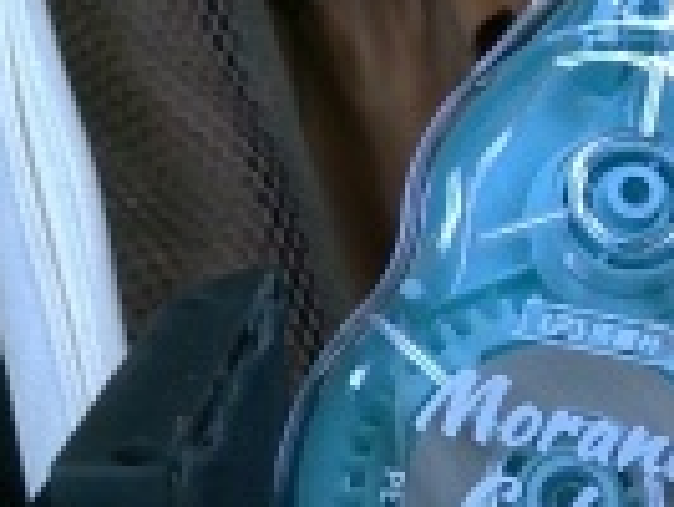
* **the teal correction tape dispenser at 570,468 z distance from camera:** 0.087 m
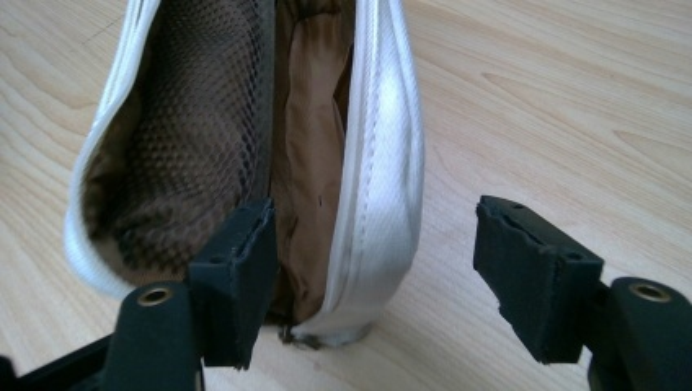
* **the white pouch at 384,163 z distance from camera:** 0.090 m
